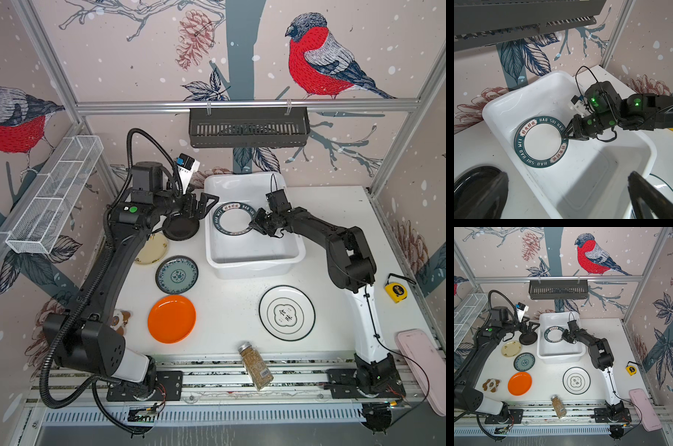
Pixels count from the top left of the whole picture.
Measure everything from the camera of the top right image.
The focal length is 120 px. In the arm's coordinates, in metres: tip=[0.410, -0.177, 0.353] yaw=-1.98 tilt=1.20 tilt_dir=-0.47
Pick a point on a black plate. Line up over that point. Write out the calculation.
Black plate: at (469, 189)
Going straight down, the gripper lands at: (553, 206)
Error right in the image: about -0.225 m
Error up in the image: about 0.046 m
Image right, in the arm's axes = (cos(yaw), sin(yaw)) = (cos(-1.98), sin(-1.98)) = (-0.398, -0.917)
Image up, in the arm's axes = (-sin(yaw), cos(yaw)) = (0.917, -0.398)
Move = error right * image right + error up * image up = -0.225 * (-0.398, -0.917) + 0.046 * (0.917, -0.398) = (0.132, 0.188) m
Goal = tip + move = (0.410, -0.177) + (0.132, 0.188) = (0.542, 0.011) m
Length of the move = sqrt(0.132^2 + 0.188^2) = 0.230 m
Lined up before the move (within 0.02 m)? 0.230 >= 0.02, so no
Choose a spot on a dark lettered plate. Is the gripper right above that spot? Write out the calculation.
Dark lettered plate: at (541, 142)
Going straight down, the gripper lands at: (553, 206)
Error right in the image: about -0.047 m
Error up in the image: about 0.183 m
Image right, in the arm's axes = (cos(yaw), sin(yaw)) = (cos(-1.98), sin(-1.98)) = (-0.398, -0.917)
Image up, in the arm's axes = (-sin(yaw), cos(yaw)) = (0.917, -0.398)
Move = error right * image right + error up * image up = -0.047 * (-0.398, -0.917) + 0.183 * (0.917, -0.398) = (0.187, -0.030) m
Goal = tip + move = (0.410, -0.177) + (0.187, -0.030) = (0.597, -0.207) m
Length of the move = sqrt(0.187^2 + (-0.030)^2) = 0.189 m
Lined up (within 0.02 m)? 0.189 >= 0.02, so no
